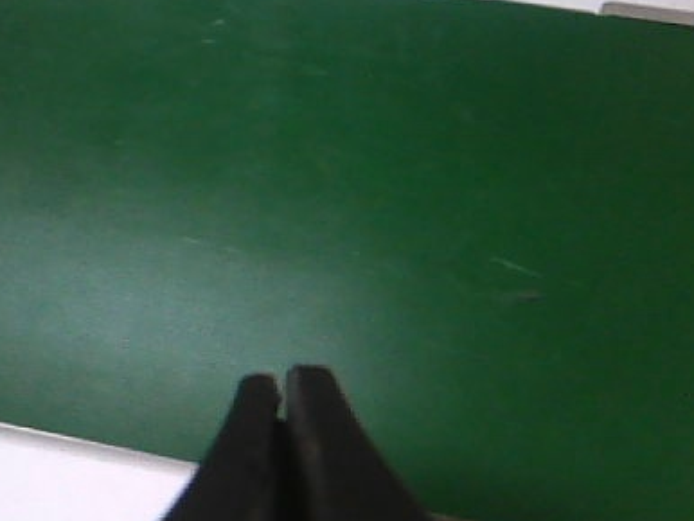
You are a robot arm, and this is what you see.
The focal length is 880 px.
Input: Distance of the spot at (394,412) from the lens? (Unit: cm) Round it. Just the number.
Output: 24
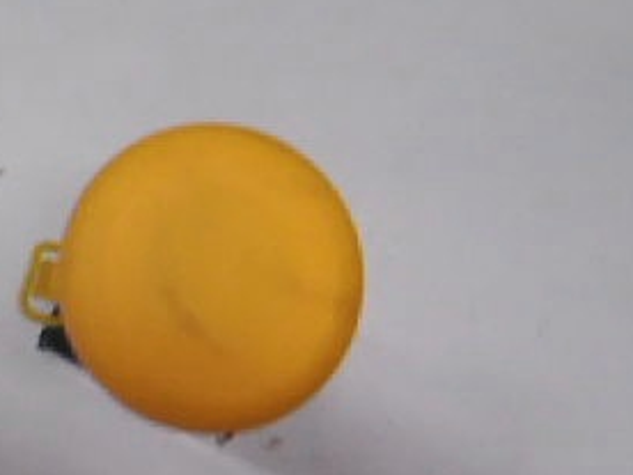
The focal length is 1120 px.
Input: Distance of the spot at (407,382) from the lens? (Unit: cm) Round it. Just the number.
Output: 22
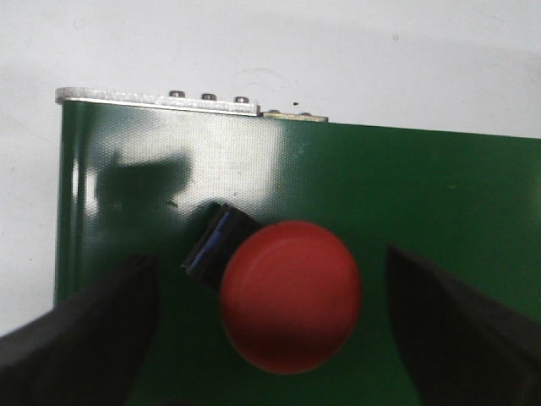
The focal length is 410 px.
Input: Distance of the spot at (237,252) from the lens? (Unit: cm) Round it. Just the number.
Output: 13
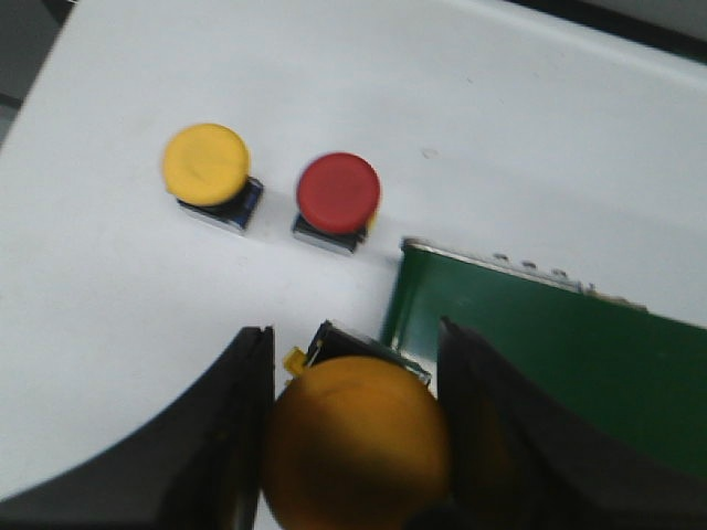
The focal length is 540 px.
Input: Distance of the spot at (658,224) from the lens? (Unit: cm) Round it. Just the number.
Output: 33
